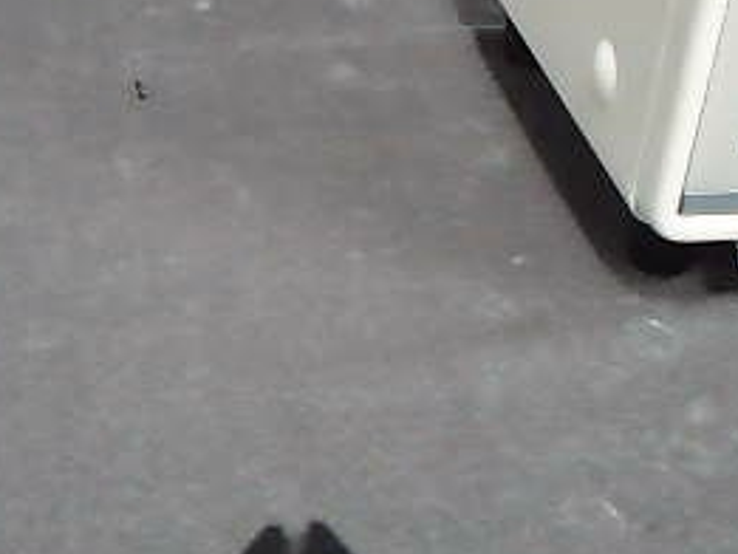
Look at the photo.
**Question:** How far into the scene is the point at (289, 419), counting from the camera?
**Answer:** 32.1 cm

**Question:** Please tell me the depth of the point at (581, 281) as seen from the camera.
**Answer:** 37.9 cm

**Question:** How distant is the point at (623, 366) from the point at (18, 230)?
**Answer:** 18.2 cm

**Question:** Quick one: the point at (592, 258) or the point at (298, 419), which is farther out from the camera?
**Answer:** the point at (592, 258)

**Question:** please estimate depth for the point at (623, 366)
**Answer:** 34.7 cm

